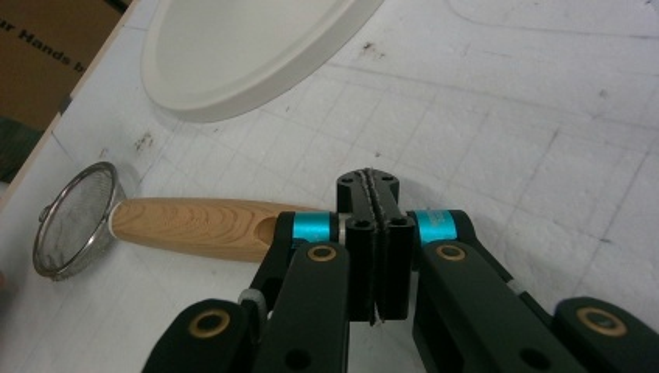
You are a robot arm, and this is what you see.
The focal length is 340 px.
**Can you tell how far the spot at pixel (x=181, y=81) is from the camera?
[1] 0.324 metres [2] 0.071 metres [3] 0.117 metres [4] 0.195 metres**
4

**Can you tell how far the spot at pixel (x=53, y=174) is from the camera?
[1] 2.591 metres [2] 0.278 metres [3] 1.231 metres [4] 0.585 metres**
2

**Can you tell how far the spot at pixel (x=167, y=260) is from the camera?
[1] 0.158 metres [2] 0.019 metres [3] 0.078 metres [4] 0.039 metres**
1

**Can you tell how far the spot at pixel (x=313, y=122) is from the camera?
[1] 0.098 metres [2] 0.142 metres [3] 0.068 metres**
2

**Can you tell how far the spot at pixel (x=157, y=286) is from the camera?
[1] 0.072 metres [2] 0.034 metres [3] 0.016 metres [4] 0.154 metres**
4

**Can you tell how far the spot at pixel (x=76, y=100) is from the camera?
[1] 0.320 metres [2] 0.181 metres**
1

